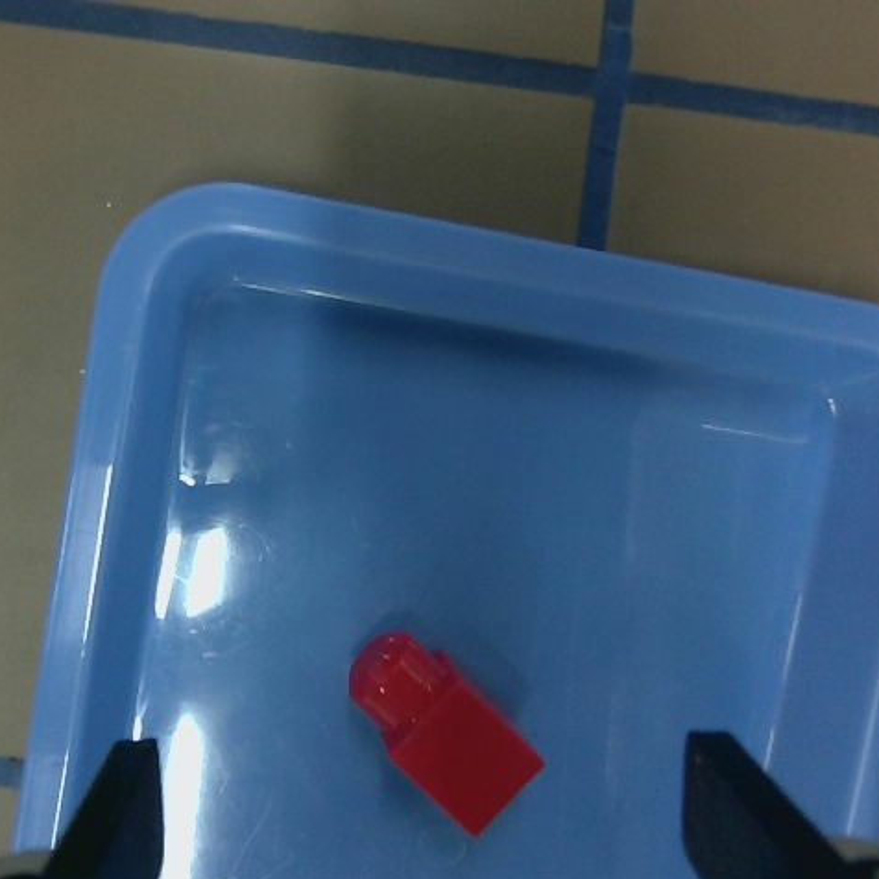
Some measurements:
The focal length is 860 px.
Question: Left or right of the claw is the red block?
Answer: right

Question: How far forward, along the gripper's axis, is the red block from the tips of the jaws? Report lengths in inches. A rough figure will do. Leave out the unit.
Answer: 3

